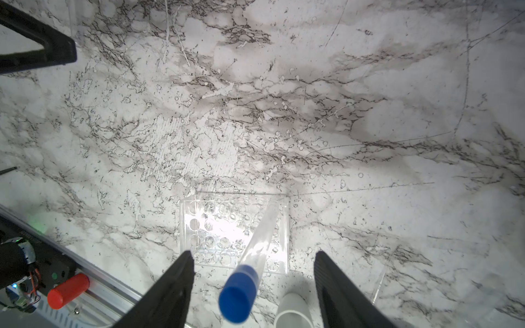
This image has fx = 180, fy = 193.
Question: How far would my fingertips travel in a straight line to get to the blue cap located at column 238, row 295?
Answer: roughly 1.7 cm

